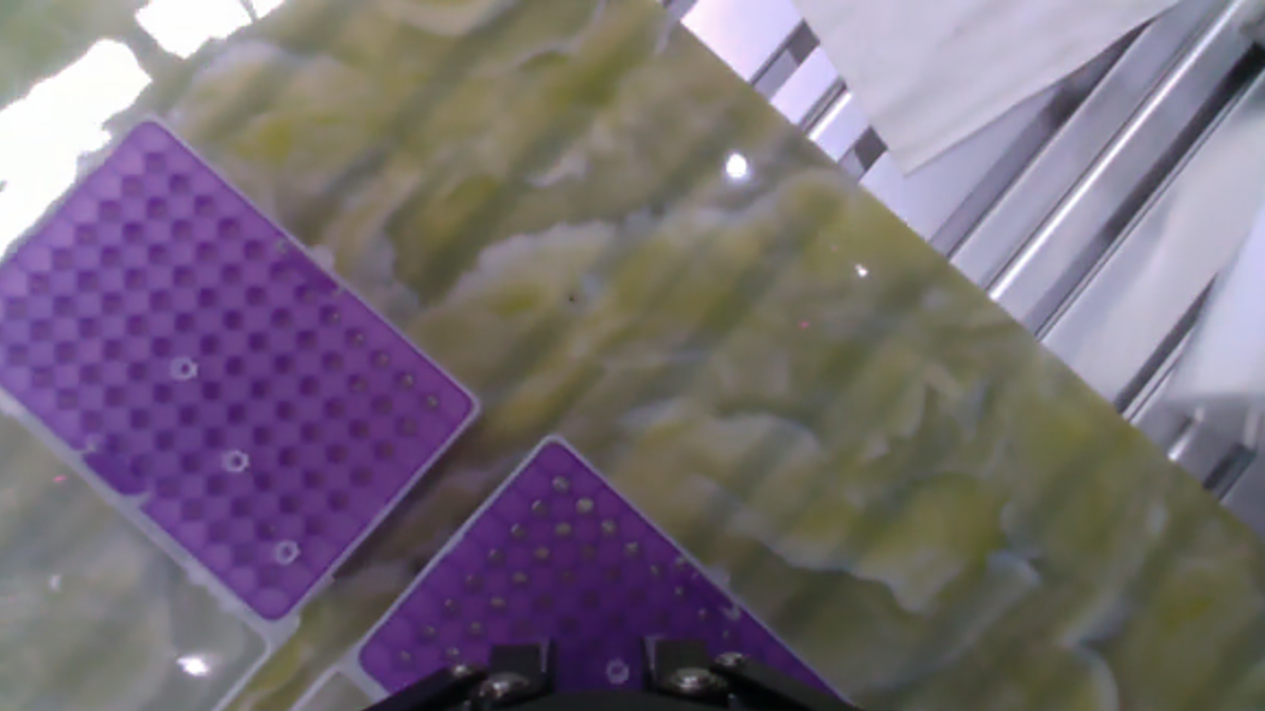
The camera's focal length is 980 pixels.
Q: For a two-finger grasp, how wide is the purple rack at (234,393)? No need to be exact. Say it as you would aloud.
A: eighty millimetres
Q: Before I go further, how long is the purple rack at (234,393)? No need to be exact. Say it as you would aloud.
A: one hundred twenty millimetres
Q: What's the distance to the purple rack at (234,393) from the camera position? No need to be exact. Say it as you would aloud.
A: two hundred sixty-four millimetres
